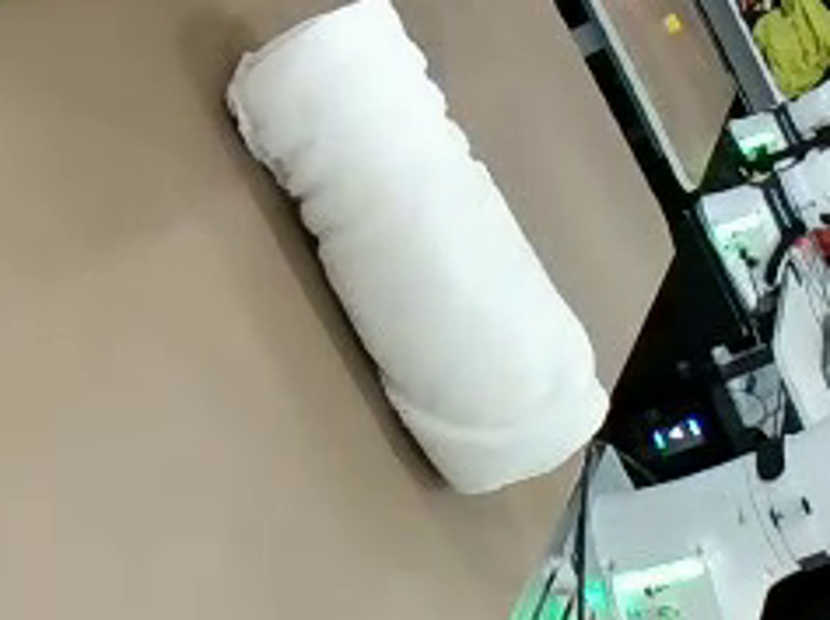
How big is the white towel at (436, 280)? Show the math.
True size: about 20.8 cm
Opposite edges: (289, 29), (547, 470)
Size in the image = sqrt((547 - 289)^2 + (470 - 29)^2) = 511 px
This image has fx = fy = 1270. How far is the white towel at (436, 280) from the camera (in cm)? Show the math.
Depth = focal length * true size / size in the image = 1270 * 20.8 / 511 = 51.7 cm
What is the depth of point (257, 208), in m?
0.499
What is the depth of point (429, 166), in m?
0.500
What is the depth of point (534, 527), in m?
0.624
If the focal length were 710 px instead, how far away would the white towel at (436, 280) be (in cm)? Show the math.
Depth = focal length * true size / size in the image = 710 * 20.8 / 511 = 28.9 cm
